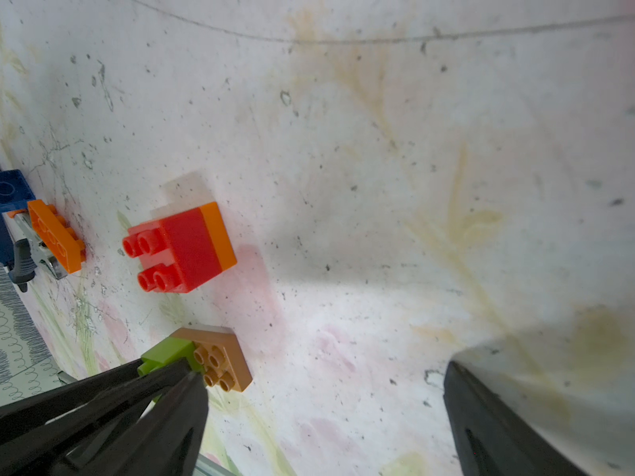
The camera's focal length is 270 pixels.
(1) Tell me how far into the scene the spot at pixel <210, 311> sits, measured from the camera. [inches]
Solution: 6.7 in.
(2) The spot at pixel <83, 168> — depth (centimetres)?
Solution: 19.9 cm.
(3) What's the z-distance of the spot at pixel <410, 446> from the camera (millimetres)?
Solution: 119 mm.
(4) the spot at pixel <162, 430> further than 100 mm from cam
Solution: Nope.
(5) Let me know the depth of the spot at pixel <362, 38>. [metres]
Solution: 0.076 m.
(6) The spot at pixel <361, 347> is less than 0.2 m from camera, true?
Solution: Yep.
